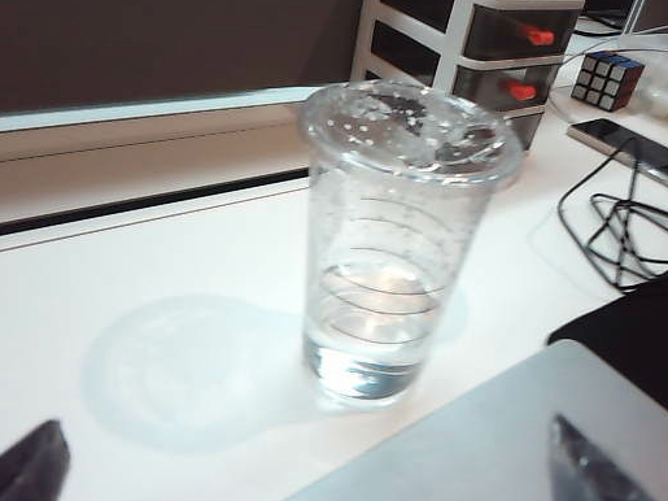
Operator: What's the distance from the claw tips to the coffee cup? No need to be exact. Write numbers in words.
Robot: Fourteen centimetres
